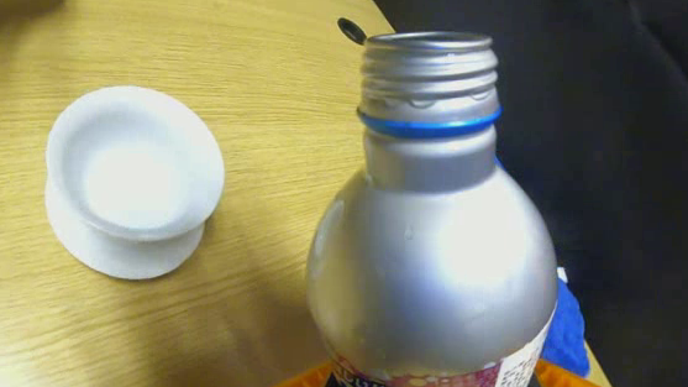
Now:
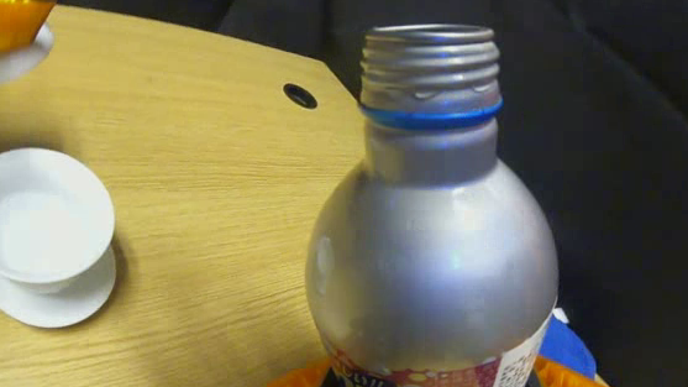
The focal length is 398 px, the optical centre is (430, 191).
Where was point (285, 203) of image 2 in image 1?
[345, 144]
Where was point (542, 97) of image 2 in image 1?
[589, 75]
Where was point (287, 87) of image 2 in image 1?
[340, 21]
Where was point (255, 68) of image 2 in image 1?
[310, 0]
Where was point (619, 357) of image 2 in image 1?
[606, 321]
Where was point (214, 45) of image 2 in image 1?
out of view
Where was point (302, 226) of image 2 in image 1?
[359, 169]
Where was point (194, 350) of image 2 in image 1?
[272, 285]
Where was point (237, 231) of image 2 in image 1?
[305, 170]
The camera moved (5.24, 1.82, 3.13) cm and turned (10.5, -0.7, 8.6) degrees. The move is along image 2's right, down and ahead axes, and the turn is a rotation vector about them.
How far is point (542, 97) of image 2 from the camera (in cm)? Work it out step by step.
Match in image 1: (589, 75)
Lens distortion: too large to triangulate
Estimated depth ≈ 44.6 cm
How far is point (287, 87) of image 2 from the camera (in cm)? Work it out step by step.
Match in image 1: (340, 21)
Lens distortion: too large to triangulate
Estimated depth ≈ 53.0 cm
